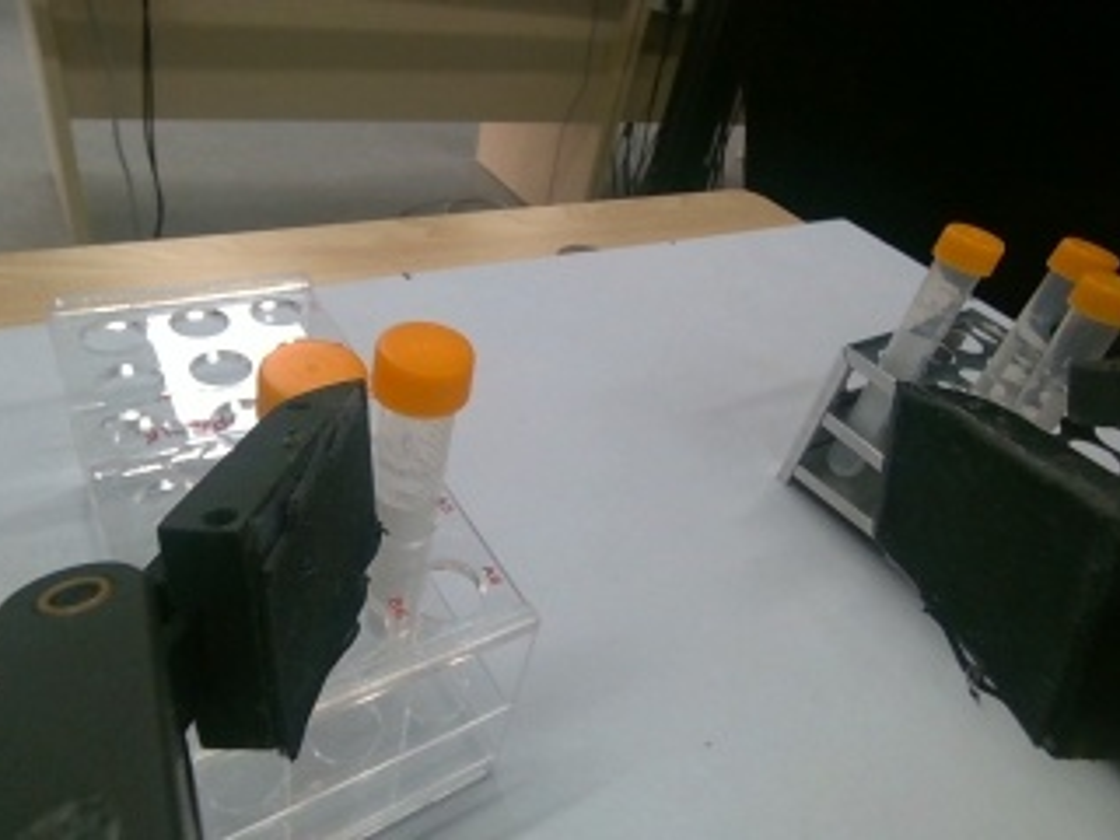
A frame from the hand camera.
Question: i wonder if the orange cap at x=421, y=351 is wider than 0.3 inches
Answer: yes

